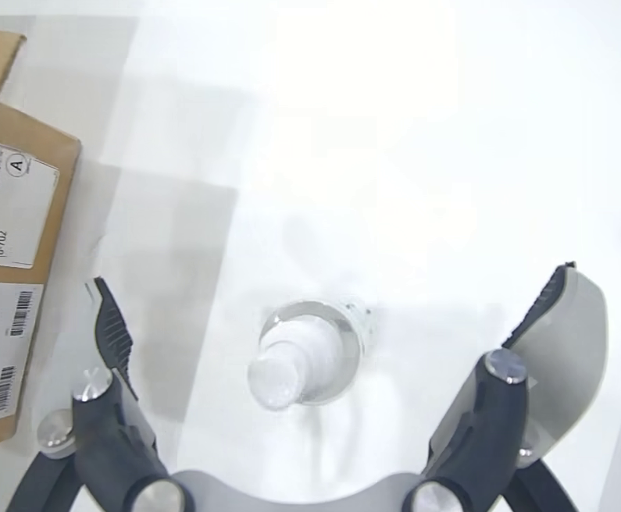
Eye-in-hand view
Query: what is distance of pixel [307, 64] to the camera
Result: 24 cm
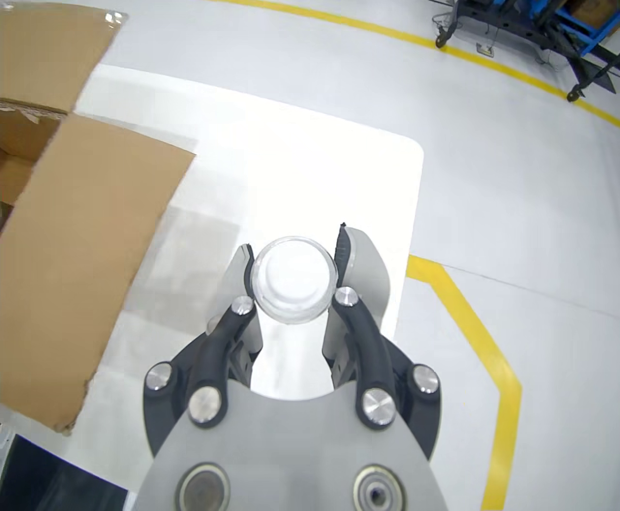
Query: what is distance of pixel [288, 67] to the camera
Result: 121 cm
